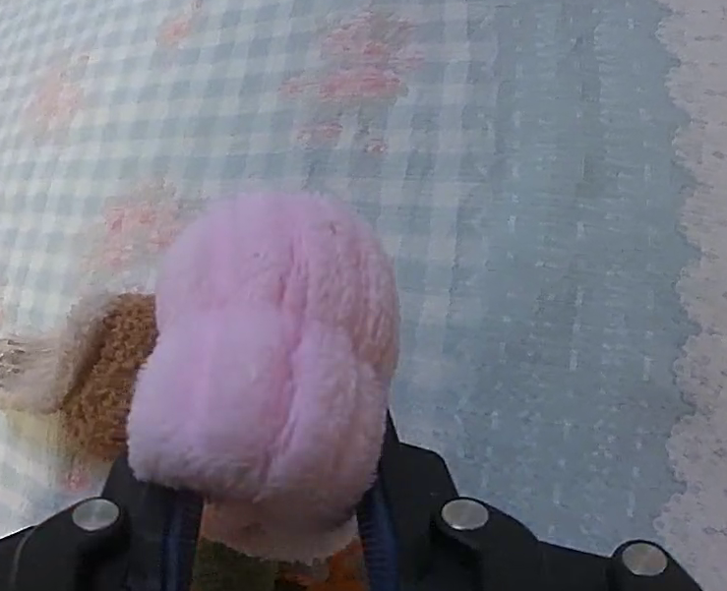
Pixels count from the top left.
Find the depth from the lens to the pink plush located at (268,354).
I'd estimate 8.8 cm.
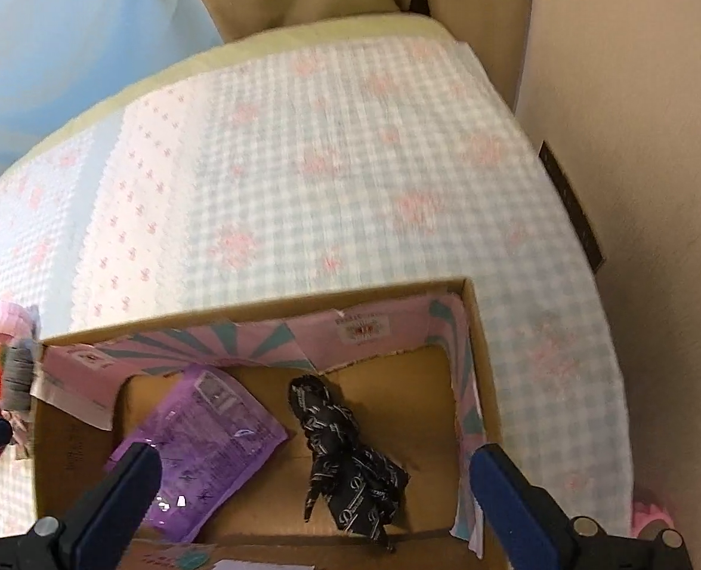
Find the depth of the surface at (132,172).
I'd estimate 39.8 cm.
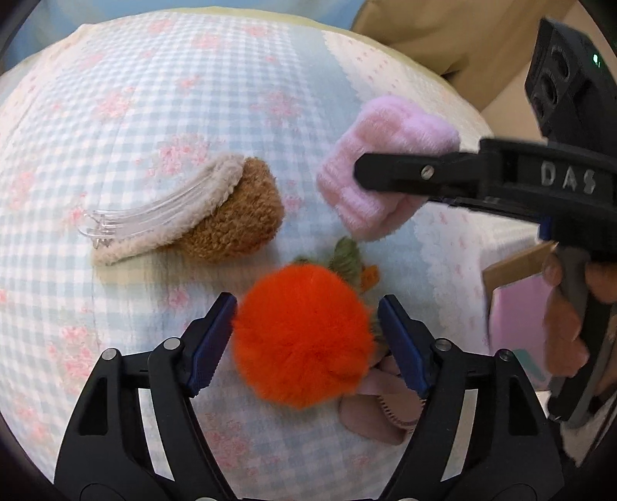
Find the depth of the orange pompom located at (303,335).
I'd estimate 9.5 cm.
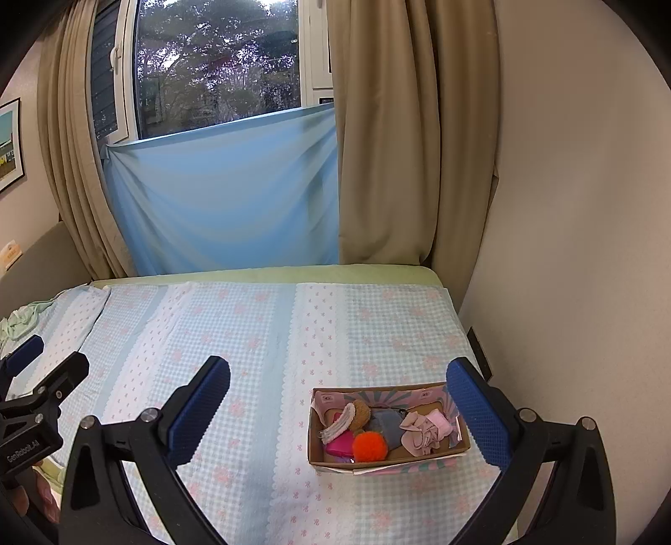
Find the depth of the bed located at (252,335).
I'd estimate 72.1 cm.
